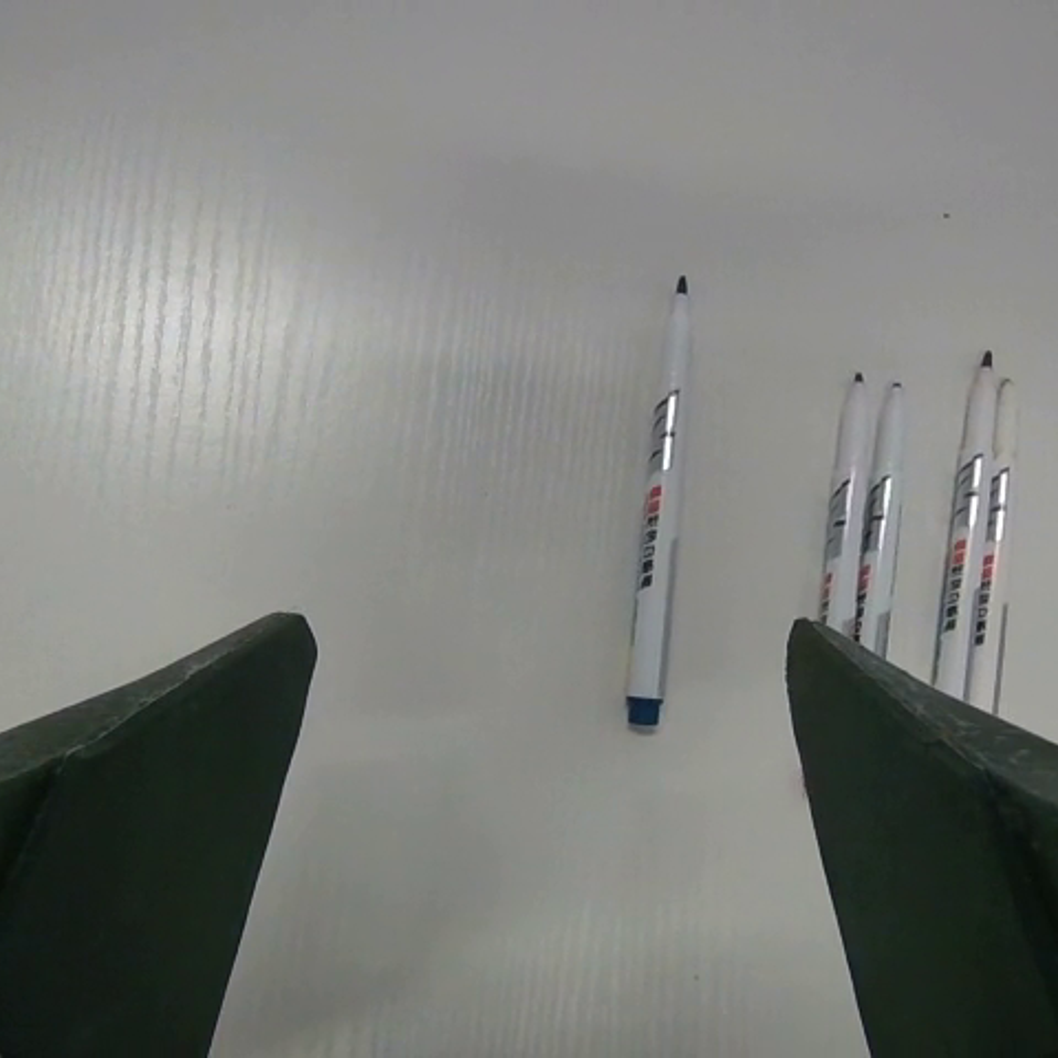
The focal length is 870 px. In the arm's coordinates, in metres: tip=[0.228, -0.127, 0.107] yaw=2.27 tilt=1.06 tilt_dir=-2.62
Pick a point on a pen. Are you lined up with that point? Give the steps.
Pen: pixel (666, 428)
Where the gripper would land, going straight down: (493, 655)
Offset right in the image ~ 0.050 m
Offset up in the image ~ 0.067 m
Image right, in the arm's axes = (cos(yaw), sin(yaw)) = (cos(2.27), sin(2.27)) = (-0.644, 0.765)
Image up, in the arm's axes = (-sin(yaw), cos(yaw)) = (-0.765, -0.644)
Move = offset right * image right + offset up * image up = 0.050 * (-0.644, 0.765) + 0.067 * (-0.765, -0.644) = (-0.083, -0.005) m
New position = tip + move = (0.228, -0.127) + (-0.083, -0.005) = (0.145, -0.132) m
Distance to move = sqrt((-0.083)**2 + (-0.005)**2) = 0.083 m
Lined up (within 0.02 m)? 0.083 >= 0.02, so no
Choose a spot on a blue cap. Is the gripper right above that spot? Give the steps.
Blue cap: pixel (642, 710)
Where the gripper would land, going straight down: (493, 655)
Offset right in the image ~ 0.042 m
Offset up in the image ~ -0.015 m
Image right, in the arm's axes = (cos(yaw), sin(yaw)) = (cos(2.27), sin(2.27)) = (-0.644, 0.765)
Image up, in the arm's axes = (-sin(yaw), cos(yaw)) = (-0.765, -0.644)
Move = offset right * image right + offset up * image up = 0.042 * (-0.644, 0.765) + (-0.015) * (-0.765, -0.644) = (-0.016, 0.042) m
New position = tip + move = (0.228, -0.127) + (-0.016, 0.042) = (0.212, -0.085) m
Distance to move = sqrt((-0.016)**2 + 0.042**2) = 0.045 m
Lined up (within 0.02 m)? 0.045 >= 0.02, so no
